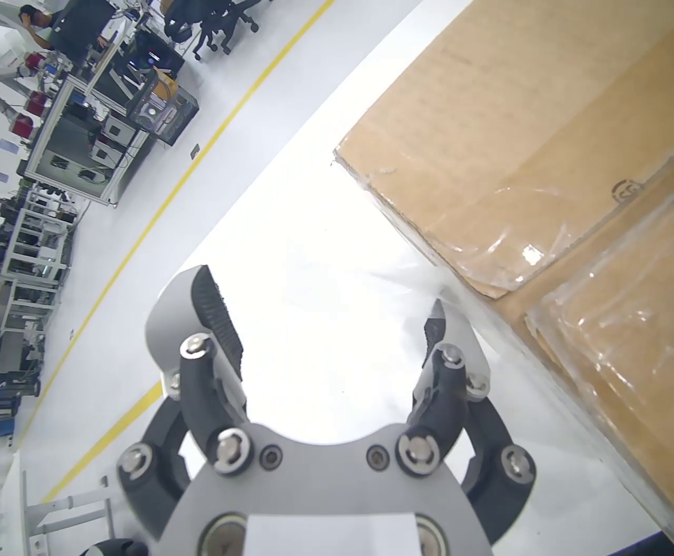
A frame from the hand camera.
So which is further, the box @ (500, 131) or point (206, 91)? point (206, 91)
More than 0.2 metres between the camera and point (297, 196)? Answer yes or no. yes
